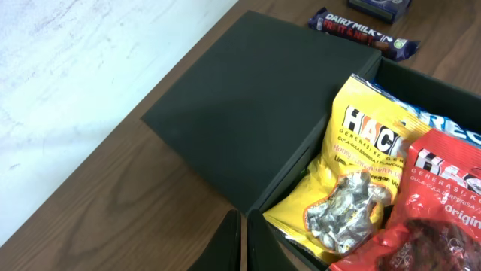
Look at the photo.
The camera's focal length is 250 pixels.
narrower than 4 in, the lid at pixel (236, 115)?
No
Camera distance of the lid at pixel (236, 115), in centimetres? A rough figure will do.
I'd say 25 cm.
